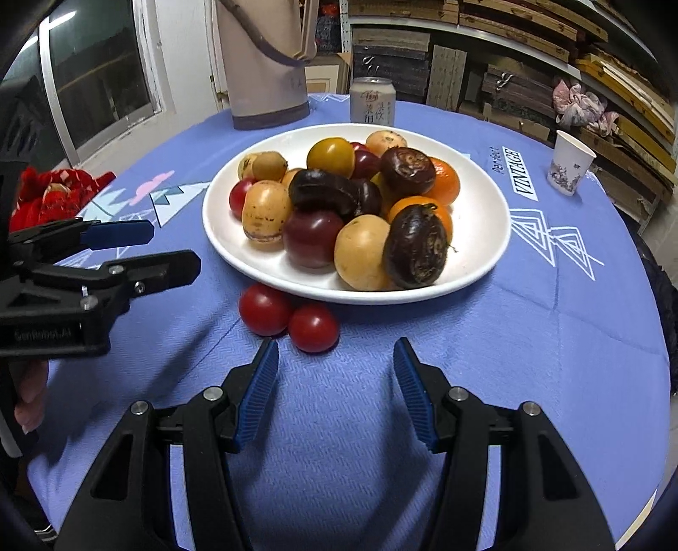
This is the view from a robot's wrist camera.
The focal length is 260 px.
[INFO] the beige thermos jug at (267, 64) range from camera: 12in.
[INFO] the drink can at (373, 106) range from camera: 11in.
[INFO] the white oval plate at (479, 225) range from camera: 7in.
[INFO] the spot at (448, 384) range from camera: 3in.
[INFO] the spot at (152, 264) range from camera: 4in.
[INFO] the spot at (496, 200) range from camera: 7in.
